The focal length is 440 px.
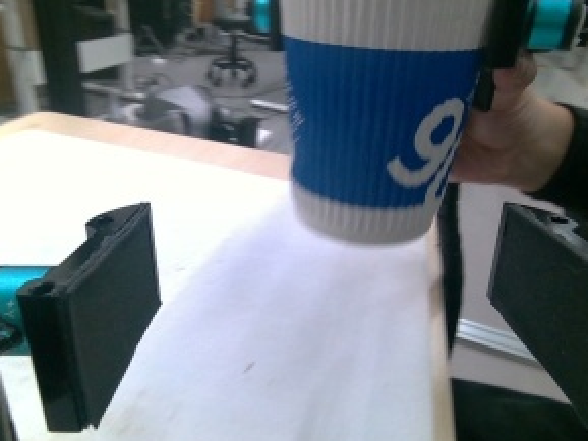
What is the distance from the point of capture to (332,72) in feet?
0.438

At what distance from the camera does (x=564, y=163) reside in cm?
28.1

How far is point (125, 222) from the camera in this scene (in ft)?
0.299

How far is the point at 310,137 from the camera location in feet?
0.495

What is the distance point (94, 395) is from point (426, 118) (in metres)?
0.114

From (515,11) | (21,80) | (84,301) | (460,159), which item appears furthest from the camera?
(21,80)

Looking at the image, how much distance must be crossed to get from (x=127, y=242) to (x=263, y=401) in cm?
19.7

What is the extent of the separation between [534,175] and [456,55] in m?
0.188

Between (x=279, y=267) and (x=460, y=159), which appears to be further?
(x=279, y=267)

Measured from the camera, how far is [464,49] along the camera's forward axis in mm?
128

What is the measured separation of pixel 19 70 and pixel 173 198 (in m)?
1.987

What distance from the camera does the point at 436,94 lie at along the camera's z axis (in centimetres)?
13.2

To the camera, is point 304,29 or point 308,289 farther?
point 308,289

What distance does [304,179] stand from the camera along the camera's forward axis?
161mm

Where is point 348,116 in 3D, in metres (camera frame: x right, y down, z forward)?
(0.017, -0.032, 0.138)

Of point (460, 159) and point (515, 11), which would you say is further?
point (460, 159)

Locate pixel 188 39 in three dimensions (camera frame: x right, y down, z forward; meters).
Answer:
(-0.962, -1.645, 3.990)

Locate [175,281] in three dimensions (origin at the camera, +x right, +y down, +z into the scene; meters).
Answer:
(-0.091, 0.047, 0.338)

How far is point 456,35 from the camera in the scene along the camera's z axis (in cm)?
12.4

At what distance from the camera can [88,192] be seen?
44.3 cm

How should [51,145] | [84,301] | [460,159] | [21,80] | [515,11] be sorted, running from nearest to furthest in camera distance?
[84,301]
[515,11]
[460,159]
[51,145]
[21,80]

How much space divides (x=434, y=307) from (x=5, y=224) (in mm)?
370

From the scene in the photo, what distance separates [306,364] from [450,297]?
0.492 feet
